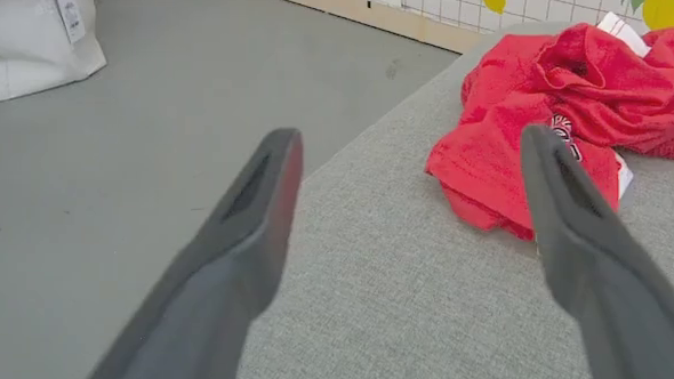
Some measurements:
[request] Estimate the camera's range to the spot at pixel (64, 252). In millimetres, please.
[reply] about 881 mm
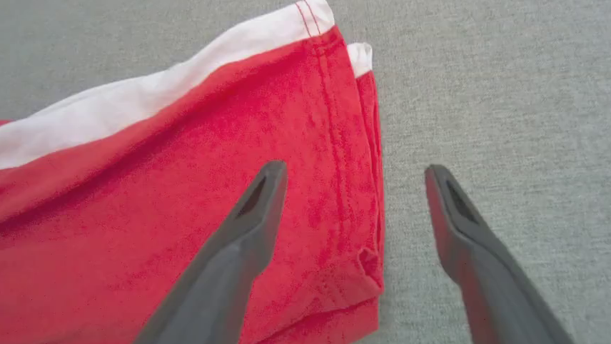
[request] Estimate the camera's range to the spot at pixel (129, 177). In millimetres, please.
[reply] about 191 mm
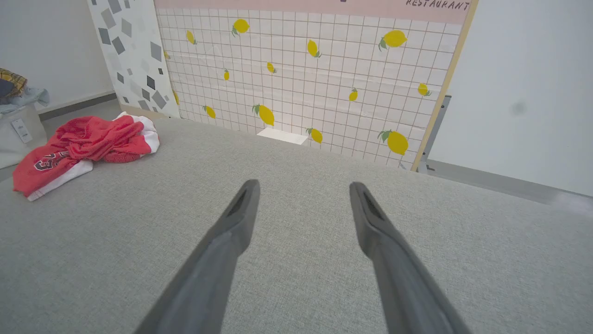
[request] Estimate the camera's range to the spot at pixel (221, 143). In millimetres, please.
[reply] about 480 mm
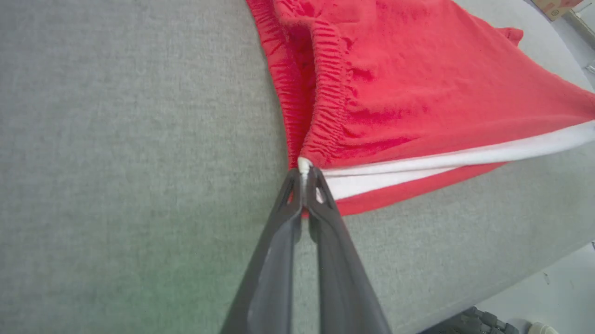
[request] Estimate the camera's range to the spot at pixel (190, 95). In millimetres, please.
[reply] about 113 mm
